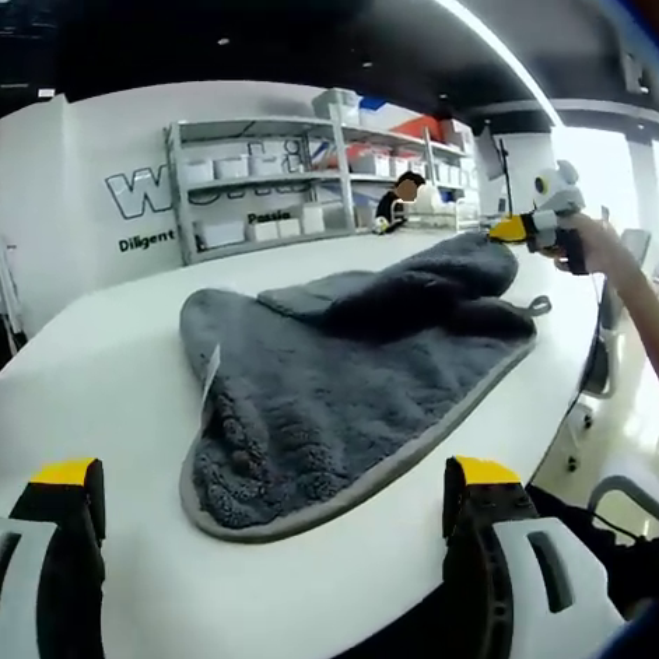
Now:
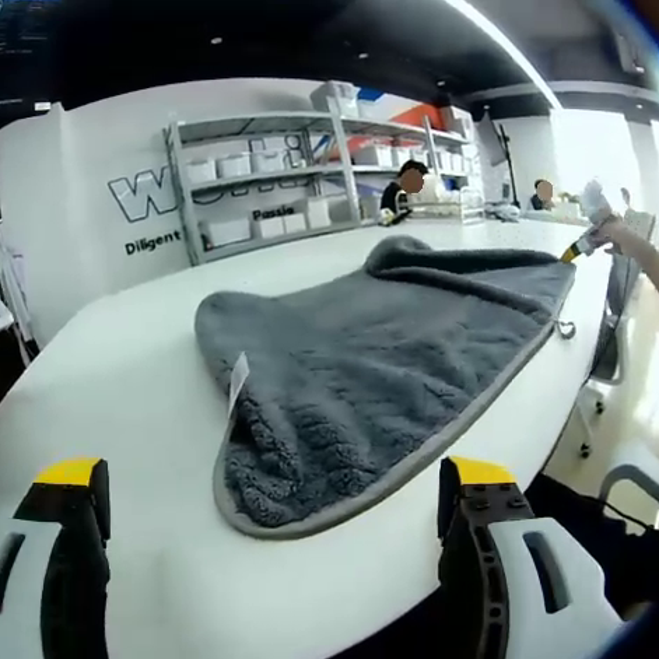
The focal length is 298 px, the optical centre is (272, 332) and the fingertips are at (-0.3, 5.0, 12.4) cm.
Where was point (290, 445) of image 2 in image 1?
[262, 444]
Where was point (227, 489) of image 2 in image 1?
[193, 485]
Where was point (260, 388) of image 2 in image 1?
[237, 384]
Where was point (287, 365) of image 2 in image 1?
[267, 364]
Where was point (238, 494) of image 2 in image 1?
[203, 491]
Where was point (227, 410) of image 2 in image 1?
[201, 403]
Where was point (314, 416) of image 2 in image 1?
[289, 416]
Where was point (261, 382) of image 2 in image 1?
[238, 378]
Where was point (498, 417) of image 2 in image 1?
[482, 424]
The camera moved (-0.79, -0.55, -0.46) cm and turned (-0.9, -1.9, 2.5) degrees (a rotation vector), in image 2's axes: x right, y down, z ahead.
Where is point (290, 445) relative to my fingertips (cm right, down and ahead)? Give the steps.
Same point in image 1: (262, 444)
Lens distortion: too large to triangulate
Estimated depth ~ 14.7 cm
Right of the camera ~ 0.9 cm
Down from the camera ~ 5.9 cm
Offset = (right, down, depth) - fingertips = (0.9, 5.9, 14.7) - (-0.3, 5.0, 12.4) = (1.2, 0.9, 2.3) cm
Is that point where the fingertips would close? no
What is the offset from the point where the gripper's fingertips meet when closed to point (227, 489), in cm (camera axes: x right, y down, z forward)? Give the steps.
Same point in image 1: (193, 485)
Lens distortion: too large to triangulate
Estimated depth ~ 13.7 cm
Right of the camera ~ -2.3 cm
Down from the camera ~ 8.0 cm
Offset = (right, down, depth) - fingertips = (-2.3, 8.0, 13.7) - (-0.3, 5.0, 12.4) = (-2.0, 3.0, 1.3) cm
Is that point where the fingertips would close? no
